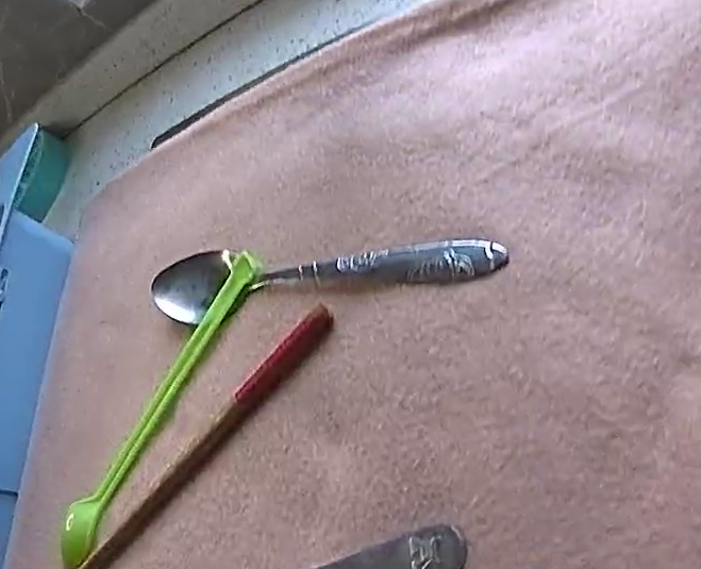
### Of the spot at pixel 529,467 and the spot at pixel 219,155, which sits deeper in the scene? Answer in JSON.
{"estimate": "spot at pixel 219,155"}

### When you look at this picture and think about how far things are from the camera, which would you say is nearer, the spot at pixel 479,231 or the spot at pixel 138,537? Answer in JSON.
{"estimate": "spot at pixel 479,231"}

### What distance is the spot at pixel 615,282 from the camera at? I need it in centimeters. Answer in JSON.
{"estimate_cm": 16.9}

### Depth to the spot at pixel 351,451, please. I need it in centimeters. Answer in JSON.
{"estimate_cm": 20.3}

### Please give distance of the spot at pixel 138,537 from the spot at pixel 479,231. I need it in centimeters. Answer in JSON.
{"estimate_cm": 18.5}

